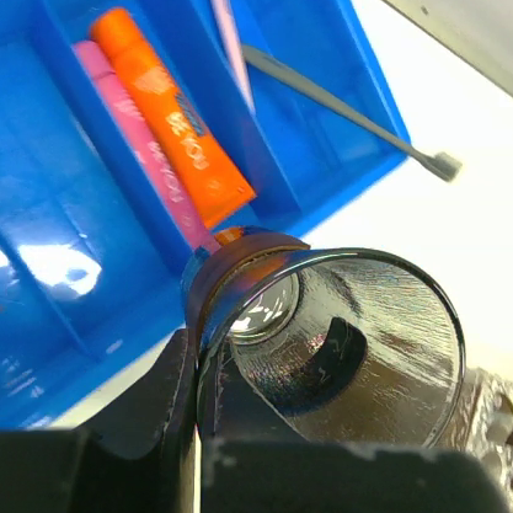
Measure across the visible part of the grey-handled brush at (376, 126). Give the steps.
True size ≈ 18.1 cm
Edge pixels: (240, 45), (457, 174)
Apparent size = √((457 - 240)² + (174 - 45)²) = 252 px
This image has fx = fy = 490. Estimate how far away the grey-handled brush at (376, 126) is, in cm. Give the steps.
Depth = focal length · true size / apparent size = 490 · 18.1 / 252 = 35.2 cm
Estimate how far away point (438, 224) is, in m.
0.47
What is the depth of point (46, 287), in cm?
30.6
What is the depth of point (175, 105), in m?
0.32
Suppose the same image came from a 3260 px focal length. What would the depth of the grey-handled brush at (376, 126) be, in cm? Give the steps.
Depth = focal length · true size / apparent size = 3260 · 18.1 / 252 = 234.2 cm
